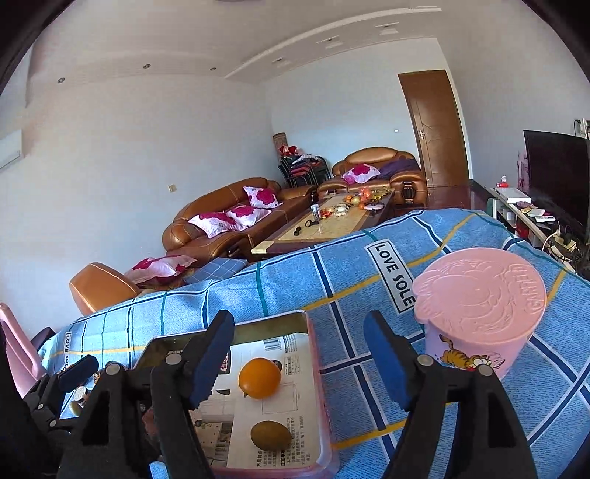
the spot at (273,277) z distance from camera: 0.28 m
the spot at (412,85) vs the spot at (191,252) depth delta: 0.80 m
more remote of the spot at (400,187) and the spot at (436,424): the spot at (400,187)
direct distance the spot at (400,187)–the spot at (412,85): 2.11 m
